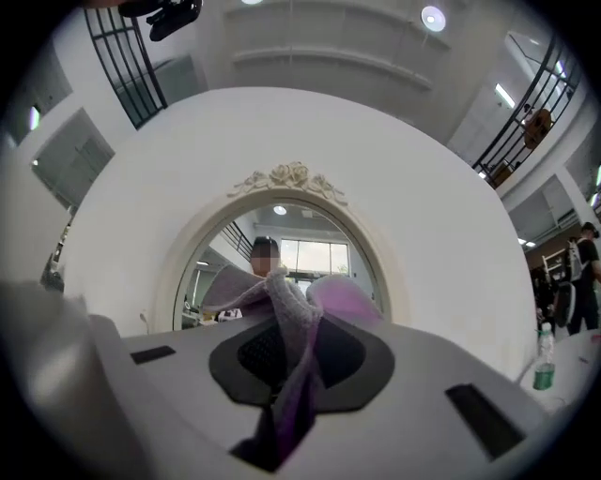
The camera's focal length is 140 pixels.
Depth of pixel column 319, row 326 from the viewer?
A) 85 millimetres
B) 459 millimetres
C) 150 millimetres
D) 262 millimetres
A)
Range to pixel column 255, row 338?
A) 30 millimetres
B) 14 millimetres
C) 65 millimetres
C)
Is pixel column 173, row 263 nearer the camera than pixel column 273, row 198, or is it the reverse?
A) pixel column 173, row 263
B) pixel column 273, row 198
A)
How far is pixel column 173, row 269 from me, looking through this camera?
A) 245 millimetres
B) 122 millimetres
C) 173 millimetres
A)
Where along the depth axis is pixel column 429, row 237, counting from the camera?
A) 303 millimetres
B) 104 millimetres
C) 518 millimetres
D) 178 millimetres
A)
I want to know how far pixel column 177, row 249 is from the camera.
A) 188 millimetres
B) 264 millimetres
B)
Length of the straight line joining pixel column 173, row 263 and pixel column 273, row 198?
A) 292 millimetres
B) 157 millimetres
A)
